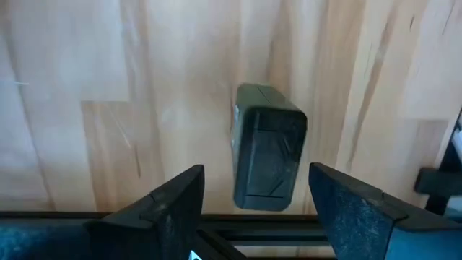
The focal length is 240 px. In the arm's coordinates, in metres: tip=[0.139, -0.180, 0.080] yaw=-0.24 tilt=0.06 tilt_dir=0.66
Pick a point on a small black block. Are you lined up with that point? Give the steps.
Small black block: at (268, 147)
Where the gripper would land: (253, 169)
Offset right in the picture ≈ 0.008 m
Offset up in the picture ≈ 0.011 m
Picture right, in the arm's axes = (cos(yaw), sin(yaw)) = (cos(-0.24), sin(-0.24)) = (0.971, -0.238)
Picture up, in the arm's axes = (-sin(yaw), cos(yaw)) = (0.238, 0.971)
Move = offset right * picture right + offset up * picture up = 0.008 * (0.971, -0.238) + 0.011 * (0.238, 0.971) = (0.010, 0.009) m
Goal = tip + move = (0.139, -0.180) + (0.010, 0.009) = (0.149, -0.171) m
Distance to move = sqrt(0.010^2 + 0.009^2) = 0.013 m
Lined up (within 0.02 m)? 0.013 < 0.02, so yes
